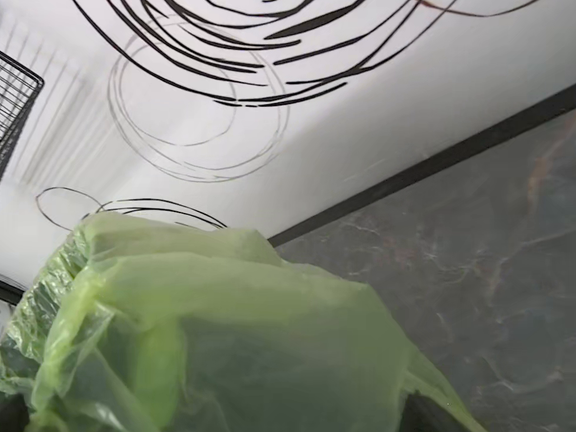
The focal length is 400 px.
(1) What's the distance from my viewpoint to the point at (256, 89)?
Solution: Roughly 37.2 cm.
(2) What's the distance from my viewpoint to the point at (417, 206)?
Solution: Roughly 37.4 cm.
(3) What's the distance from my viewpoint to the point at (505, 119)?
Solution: Roughly 37.5 cm.
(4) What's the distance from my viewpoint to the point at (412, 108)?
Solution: Roughly 37.4 cm.
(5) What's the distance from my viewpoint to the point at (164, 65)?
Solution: Roughly 35.7 cm.
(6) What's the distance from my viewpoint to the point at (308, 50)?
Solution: Roughly 33.7 cm.
